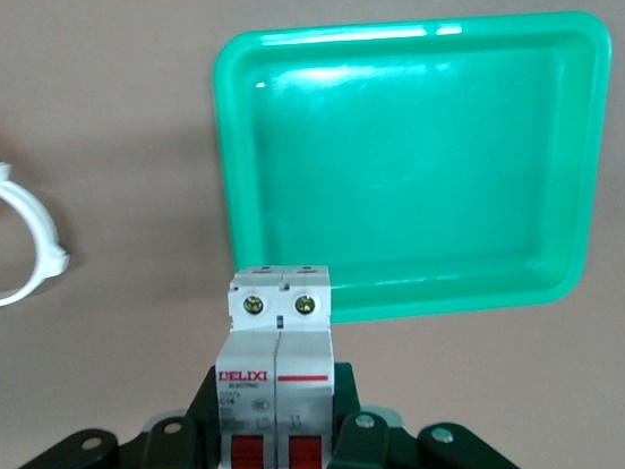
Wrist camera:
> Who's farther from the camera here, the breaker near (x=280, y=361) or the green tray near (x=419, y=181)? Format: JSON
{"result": "green tray"}
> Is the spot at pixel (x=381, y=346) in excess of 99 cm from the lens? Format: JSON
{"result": false}
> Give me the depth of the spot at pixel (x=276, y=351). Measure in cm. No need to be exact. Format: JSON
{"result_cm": 14}
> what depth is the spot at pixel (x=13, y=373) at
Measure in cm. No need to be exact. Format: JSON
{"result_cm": 45}
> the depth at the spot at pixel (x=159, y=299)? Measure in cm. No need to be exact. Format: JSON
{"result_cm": 43}
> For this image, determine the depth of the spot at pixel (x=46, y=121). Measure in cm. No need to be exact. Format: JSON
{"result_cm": 37}
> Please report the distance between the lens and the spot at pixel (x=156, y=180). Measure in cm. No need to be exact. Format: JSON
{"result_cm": 40}
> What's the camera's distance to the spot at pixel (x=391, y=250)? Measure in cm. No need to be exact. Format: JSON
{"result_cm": 44}
